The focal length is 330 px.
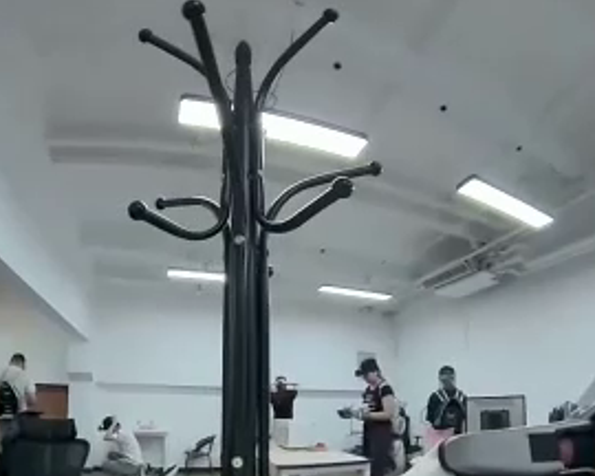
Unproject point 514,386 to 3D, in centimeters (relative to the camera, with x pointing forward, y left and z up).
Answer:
(393.5, -302.6, -173.5)

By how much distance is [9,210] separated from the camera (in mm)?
2019

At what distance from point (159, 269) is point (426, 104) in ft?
13.32

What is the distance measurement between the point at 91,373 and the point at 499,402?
16.740ft

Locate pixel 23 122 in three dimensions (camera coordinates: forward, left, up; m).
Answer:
(2.195, 2.024, 1.089)

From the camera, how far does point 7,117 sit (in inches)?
76.77

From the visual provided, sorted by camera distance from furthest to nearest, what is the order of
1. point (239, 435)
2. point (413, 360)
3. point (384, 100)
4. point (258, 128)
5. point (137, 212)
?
point (413, 360), point (384, 100), point (258, 128), point (137, 212), point (239, 435)

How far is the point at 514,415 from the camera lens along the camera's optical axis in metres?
1.88

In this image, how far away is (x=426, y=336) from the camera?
572.3 cm

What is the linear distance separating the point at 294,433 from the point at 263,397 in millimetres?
2767

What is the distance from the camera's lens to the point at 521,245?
4.17 m

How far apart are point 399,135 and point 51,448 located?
386.4cm

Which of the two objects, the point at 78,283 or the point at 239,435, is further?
the point at 78,283

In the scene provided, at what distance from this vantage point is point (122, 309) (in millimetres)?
4757

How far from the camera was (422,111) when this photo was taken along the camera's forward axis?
3.18 m

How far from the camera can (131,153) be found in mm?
2980

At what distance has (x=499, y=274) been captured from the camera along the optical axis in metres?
4.41

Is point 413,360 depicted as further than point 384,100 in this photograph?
Yes

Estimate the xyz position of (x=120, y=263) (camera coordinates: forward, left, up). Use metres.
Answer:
(4.659, 2.649, -0.250)

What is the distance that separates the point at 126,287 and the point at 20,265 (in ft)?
9.55

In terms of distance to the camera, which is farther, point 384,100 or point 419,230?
point 419,230

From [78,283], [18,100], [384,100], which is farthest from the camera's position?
[78,283]

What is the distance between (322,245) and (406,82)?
250.2cm
